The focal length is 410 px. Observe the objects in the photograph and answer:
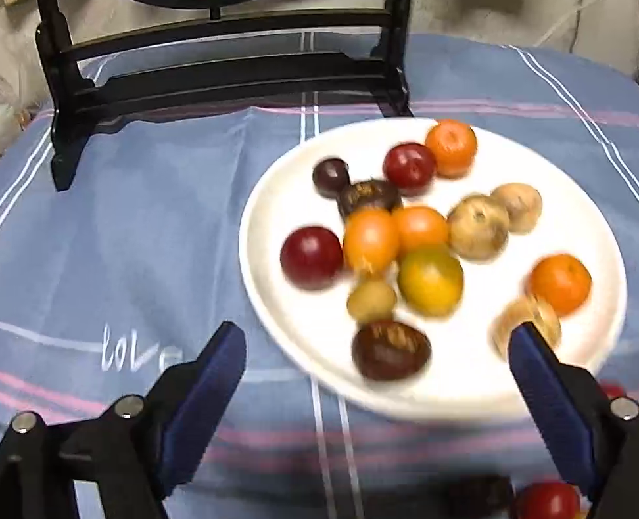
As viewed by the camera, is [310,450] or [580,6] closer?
[310,450]

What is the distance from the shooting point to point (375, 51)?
1.266ft

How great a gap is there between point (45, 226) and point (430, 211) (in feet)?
1.018

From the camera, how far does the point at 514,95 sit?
0.390m

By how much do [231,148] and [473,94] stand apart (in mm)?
265

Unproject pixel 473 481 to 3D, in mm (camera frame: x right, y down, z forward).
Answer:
(67, 106, 158)

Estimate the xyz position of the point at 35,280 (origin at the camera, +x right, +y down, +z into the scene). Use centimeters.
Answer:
(-21.9, 2.2, 25.3)

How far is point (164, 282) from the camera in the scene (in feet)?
0.827

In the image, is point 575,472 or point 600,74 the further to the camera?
point 600,74

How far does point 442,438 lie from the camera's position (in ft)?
0.621

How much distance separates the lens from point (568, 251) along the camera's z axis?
25.4 cm

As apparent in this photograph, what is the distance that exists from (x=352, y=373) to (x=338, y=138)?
0.613 feet

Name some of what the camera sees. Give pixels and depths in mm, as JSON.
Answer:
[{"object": "red plum", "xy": [545, 506], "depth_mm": 141}, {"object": "blue striped tablecloth", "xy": [79, 228], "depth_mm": 289}, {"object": "orange", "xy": [451, 146], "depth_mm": 288}, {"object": "white plate", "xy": [605, 248], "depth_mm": 229}]

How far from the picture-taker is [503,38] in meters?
0.891

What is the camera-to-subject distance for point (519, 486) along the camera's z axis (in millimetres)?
168

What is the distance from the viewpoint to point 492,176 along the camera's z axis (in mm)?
304

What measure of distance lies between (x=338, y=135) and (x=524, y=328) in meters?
0.242

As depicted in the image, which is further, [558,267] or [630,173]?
[630,173]
